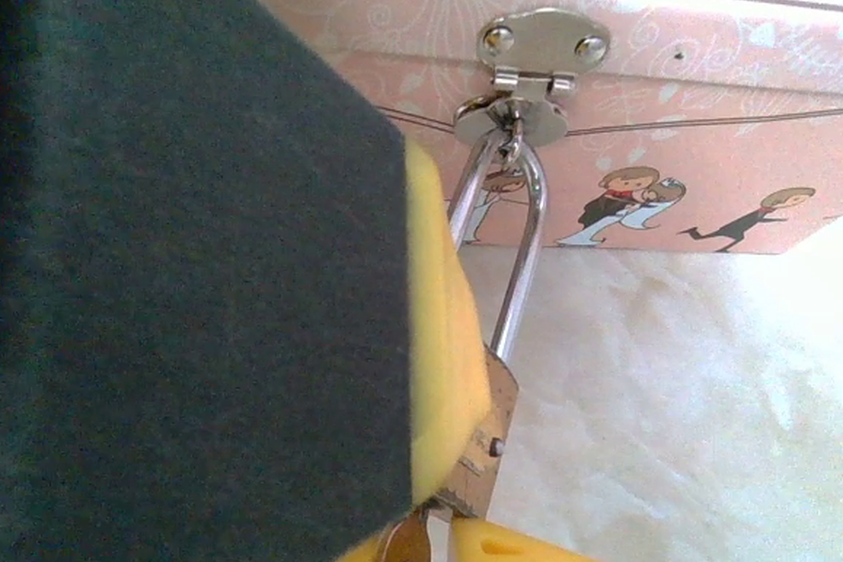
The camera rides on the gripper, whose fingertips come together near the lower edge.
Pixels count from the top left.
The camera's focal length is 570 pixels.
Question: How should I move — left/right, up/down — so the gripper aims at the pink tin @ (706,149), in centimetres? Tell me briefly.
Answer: Correction is 6.3 centimeters right and 5.3 centimeters up.

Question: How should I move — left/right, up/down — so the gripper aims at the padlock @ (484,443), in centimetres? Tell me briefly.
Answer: Correction is 0.9 centimeters right and 1.8 centimeters up.

